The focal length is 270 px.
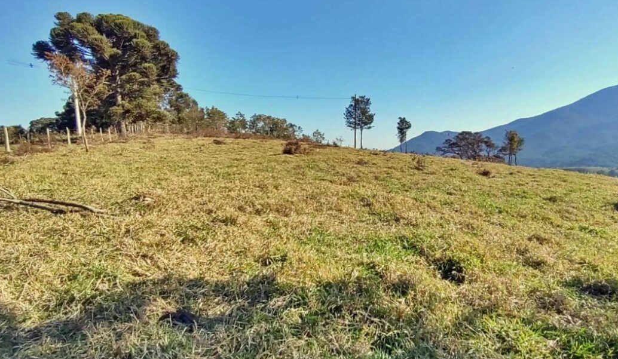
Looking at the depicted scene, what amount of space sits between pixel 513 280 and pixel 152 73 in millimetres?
30289

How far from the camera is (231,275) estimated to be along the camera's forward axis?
2.98 meters

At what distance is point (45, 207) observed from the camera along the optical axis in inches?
187

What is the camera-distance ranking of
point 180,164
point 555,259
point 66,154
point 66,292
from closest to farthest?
point 66,292 < point 555,259 < point 180,164 < point 66,154

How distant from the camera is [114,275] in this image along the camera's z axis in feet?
9.49

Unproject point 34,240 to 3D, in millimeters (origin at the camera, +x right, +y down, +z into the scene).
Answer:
(-3388, 774, 3623)

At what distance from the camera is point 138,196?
222 inches

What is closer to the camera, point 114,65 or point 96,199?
point 96,199

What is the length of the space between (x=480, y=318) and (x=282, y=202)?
13.9 feet

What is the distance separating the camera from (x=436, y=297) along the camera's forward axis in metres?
2.43

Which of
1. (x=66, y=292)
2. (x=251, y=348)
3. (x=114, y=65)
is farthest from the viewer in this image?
(x=114, y=65)

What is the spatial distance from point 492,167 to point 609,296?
16417mm

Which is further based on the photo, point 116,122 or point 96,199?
point 116,122

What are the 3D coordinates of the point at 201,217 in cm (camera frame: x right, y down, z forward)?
(-178, 65, 474)

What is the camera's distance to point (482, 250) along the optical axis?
3.54 meters

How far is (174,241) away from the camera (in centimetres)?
378

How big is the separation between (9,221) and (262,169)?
23.4 ft

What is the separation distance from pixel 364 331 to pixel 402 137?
46527 millimetres

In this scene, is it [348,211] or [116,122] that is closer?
[348,211]

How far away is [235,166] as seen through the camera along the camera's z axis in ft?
36.4

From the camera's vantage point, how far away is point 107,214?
15.5 feet

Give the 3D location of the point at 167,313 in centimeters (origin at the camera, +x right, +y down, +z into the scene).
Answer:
(-118, 114, 235)

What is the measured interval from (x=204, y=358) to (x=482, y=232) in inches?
180
